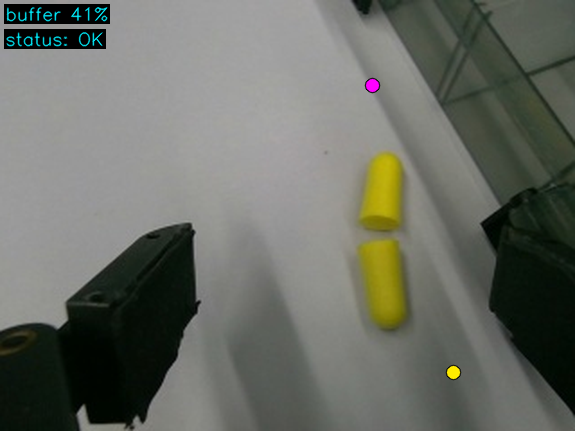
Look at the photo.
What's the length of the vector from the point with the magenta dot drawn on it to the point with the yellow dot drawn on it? 10.0 centimetres.
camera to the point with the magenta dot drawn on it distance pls 14.3 centimetres.
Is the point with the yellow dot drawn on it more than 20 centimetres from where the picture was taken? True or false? False.
